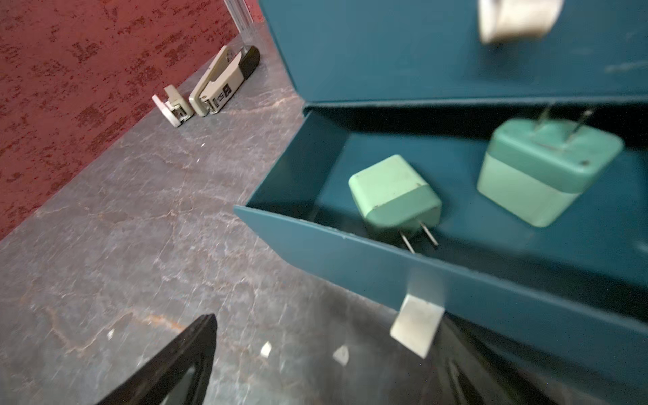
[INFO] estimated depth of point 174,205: 0.254 metres.
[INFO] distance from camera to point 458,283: 0.074 metres.
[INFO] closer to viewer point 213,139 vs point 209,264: Point 209,264.
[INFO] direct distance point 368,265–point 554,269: 0.100 metres.
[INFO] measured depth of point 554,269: 0.115 metres.
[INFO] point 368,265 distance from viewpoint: 0.097 metres.
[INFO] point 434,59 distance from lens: 0.092 metres.
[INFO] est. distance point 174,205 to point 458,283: 0.276 metres.
